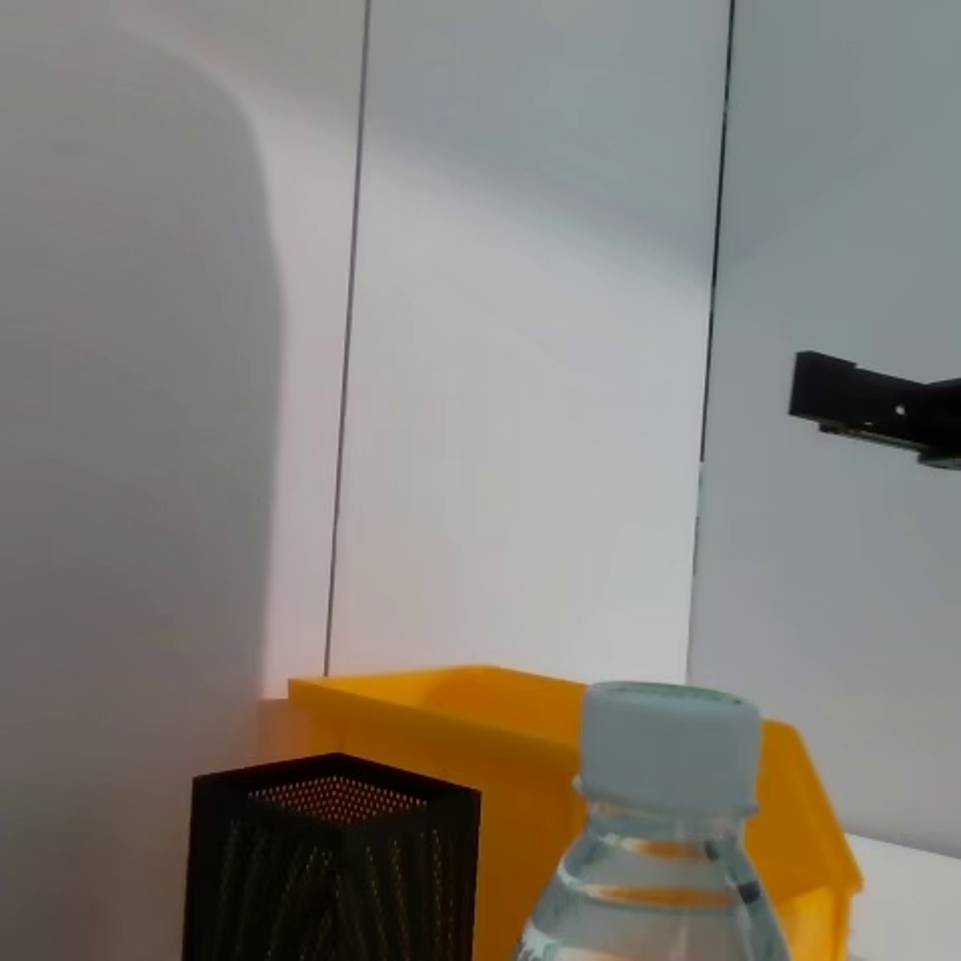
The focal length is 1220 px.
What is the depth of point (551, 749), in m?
0.46
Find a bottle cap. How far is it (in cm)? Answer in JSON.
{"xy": [665, 745], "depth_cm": 21.0}
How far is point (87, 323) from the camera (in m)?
0.49
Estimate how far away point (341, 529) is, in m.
0.61
